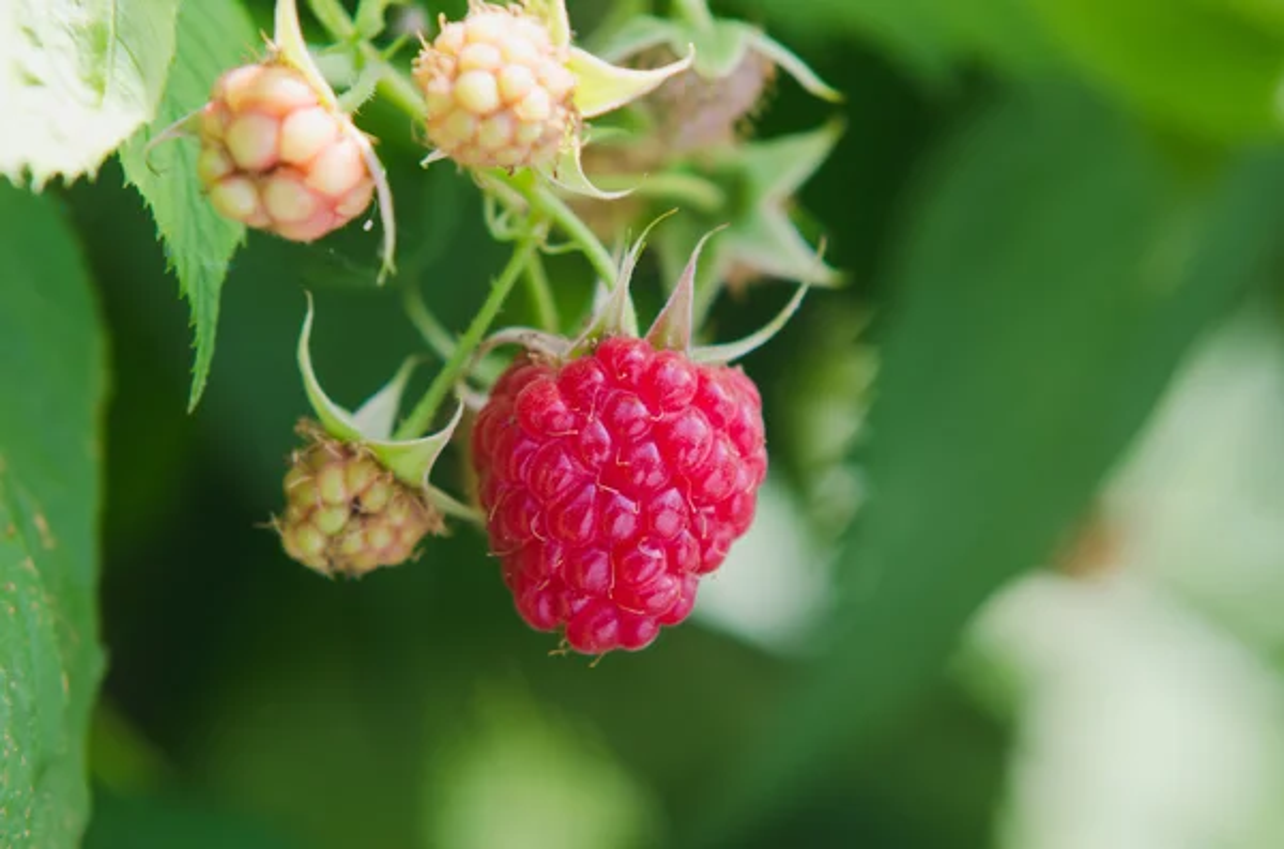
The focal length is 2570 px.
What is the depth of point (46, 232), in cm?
19.4
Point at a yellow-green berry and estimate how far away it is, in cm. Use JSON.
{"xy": [349, 510], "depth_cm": 16.6}
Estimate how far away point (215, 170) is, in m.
0.151
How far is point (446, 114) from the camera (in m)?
0.157
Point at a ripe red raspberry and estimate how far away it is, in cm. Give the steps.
Position in the image: (617, 486)
Edge pixels: (548, 629), (679, 351)
Size in the image = sqrt((679 - 548)^2 + (629 - 351)^2) = 307 px
Real size ≈ 2.0 cm
Depth = focal length * real size / size in the image = 2570 * 2.0 / 307 = 16.7 cm
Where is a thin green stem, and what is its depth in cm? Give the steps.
Position in the image: (467, 343)
Edge pixels: (399, 439), (533, 236)
Size in the image = sqrt((533 - 399)^2 + (439 - 236)^2) = 243 px
Real size ≈ 1.6 cm
Depth = focal length * real size / size in the image = 2570 * 1.6 / 243 = 16.9 cm
